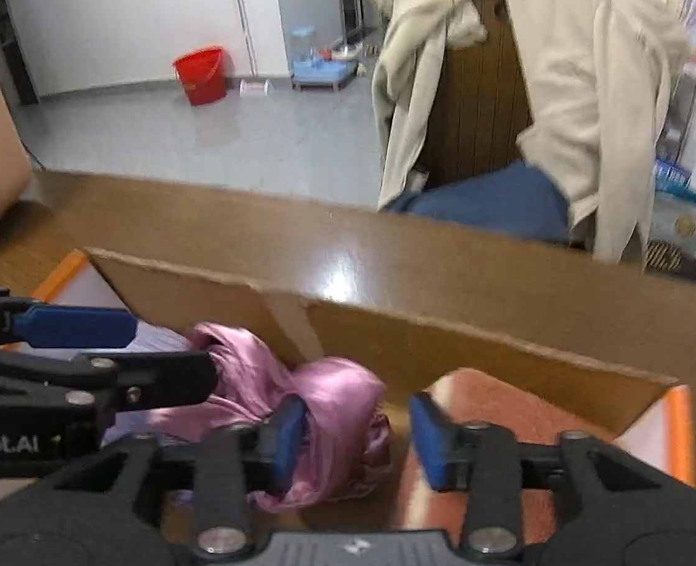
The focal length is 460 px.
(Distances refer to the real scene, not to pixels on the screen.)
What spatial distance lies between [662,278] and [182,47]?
3024mm

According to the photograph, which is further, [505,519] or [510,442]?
[510,442]

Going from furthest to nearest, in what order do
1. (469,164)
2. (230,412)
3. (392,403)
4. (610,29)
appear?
(469,164) > (610,29) > (392,403) > (230,412)

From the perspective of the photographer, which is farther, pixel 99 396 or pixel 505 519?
pixel 99 396

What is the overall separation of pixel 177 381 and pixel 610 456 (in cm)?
12.0

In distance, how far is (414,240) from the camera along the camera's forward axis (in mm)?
334

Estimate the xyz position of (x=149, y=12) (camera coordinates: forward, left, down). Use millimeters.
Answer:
(2416, 1296, -1762)

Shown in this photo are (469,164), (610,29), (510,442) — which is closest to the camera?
(510,442)

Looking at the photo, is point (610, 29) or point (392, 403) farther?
point (610, 29)

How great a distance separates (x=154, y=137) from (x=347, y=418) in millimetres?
2598

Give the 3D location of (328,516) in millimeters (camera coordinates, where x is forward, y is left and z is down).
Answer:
(195, 10, 109)

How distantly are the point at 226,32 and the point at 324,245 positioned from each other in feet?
8.599

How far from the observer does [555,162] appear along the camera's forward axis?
689mm

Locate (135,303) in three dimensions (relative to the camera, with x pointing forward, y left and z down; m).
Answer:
(0.267, 0.133, 0.012)

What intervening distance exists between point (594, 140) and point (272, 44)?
2238 mm

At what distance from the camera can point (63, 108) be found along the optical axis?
3.113 meters

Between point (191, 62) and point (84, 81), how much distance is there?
134.9cm

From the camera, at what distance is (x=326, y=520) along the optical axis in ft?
0.635

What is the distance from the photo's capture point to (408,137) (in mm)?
789

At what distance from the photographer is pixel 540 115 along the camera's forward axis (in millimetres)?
677

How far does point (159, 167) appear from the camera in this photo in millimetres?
2074

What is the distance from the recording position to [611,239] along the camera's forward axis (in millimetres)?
696

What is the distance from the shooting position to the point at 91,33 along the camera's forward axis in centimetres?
267.0
